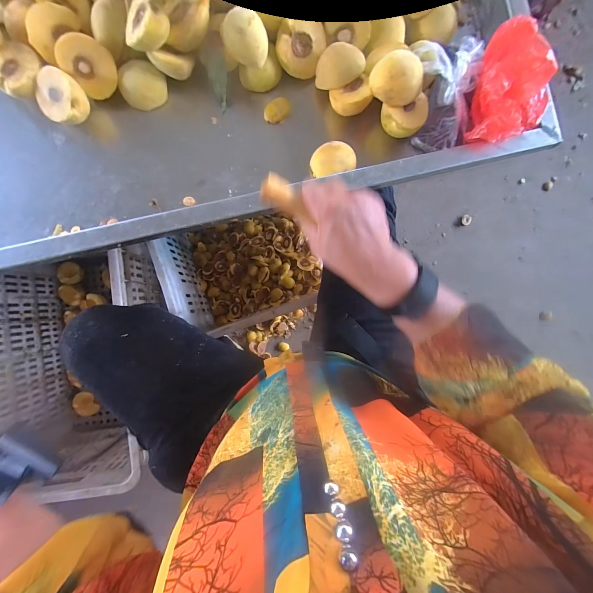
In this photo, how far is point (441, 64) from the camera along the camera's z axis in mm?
334

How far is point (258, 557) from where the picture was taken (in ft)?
0.514

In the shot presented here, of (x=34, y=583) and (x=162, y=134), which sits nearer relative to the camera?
(x=34, y=583)

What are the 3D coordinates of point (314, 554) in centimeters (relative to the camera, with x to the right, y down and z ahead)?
(1.0, 14.7, 14.6)

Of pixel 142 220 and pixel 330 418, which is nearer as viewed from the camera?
pixel 330 418

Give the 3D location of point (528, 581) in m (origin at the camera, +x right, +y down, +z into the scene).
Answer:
(0.111, 0.136, 0.122)

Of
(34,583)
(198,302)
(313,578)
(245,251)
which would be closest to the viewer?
(313,578)

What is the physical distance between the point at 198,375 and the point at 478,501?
0.340 metres

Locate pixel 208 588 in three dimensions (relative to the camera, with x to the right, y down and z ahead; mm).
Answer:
(-51, 170, 149)

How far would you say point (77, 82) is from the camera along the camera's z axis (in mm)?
341

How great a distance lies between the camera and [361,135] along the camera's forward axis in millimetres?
417

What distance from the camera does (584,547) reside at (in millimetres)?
125

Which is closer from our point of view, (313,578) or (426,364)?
(313,578)

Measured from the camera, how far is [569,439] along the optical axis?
18.2 centimetres

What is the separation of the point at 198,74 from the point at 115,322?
376 millimetres

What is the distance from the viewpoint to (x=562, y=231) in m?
0.761

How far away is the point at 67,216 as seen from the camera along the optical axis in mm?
368

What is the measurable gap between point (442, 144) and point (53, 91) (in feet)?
1.788

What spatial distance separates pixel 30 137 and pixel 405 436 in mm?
607

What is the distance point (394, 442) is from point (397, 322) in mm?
108

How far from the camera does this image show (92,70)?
342mm

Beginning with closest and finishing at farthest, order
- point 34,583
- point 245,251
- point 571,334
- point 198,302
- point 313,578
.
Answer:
point 313,578
point 34,583
point 198,302
point 245,251
point 571,334

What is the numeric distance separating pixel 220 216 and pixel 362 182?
19.0cm
